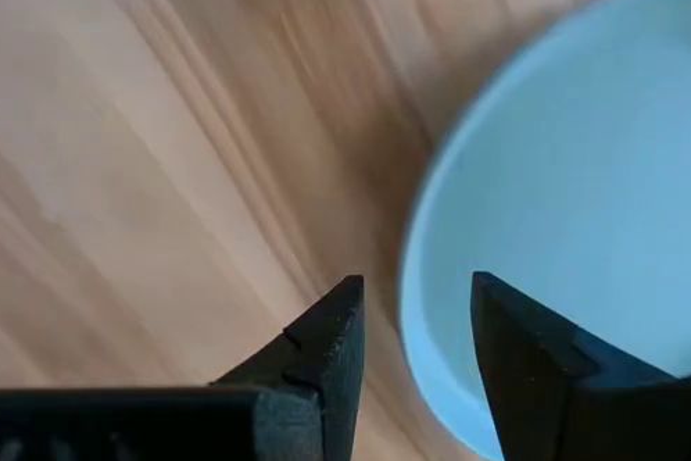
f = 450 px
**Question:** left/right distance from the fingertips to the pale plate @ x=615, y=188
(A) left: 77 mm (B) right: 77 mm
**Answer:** B

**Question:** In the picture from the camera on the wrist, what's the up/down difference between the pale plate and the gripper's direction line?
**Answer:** Up: 8 mm.

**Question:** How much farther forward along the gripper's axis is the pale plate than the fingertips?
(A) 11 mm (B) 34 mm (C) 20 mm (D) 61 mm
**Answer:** D

